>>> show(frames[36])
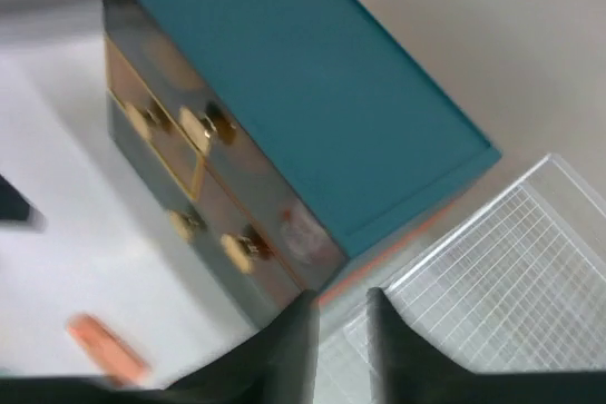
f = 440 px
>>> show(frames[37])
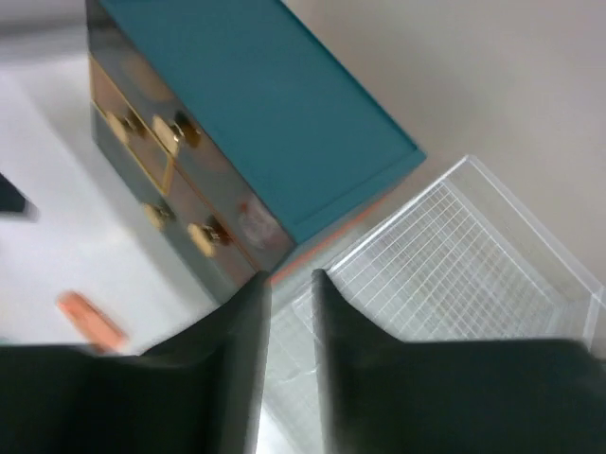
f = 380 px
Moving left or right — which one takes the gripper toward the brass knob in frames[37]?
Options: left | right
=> left
